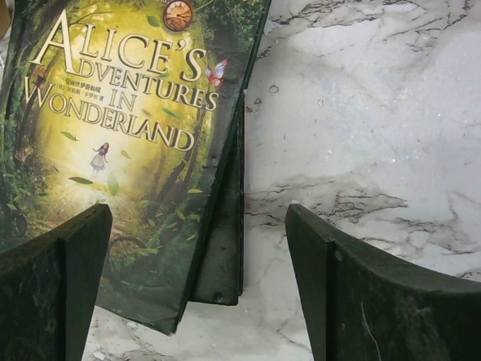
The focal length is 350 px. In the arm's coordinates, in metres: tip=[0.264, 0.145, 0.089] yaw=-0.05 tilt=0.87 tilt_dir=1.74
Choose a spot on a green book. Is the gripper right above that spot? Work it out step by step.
Green book: pixel (129, 61)
Going straight down, the gripper lands at: (223, 195)
Gap right in the picture ≈ -0.051 m
Gap up in the picture ≈ 0.077 m
Picture right, in the arm's axes = (cos(yaw), sin(yaw)) = (cos(-0.05), sin(-0.05)) = (0.999, -0.050)
Picture up, in the arm's axes = (-sin(yaw), cos(yaw)) = (0.050, 0.999)
Move = gap right · picture right + gap up · picture up = -0.051 · (0.999, -0.050) + 0.077 · (0.050, 0.999) = (-0.047, 0.079) m
Goal = tip + move = (0.264, 0.145) + (-0.047, 0.079) = (0.217, 0.224) m
Length of the move = √((-0.047)² + 0.079²) = 0.092 m
Lined up (within 0.02 m)? 0.092 ≥ 0.02, so no
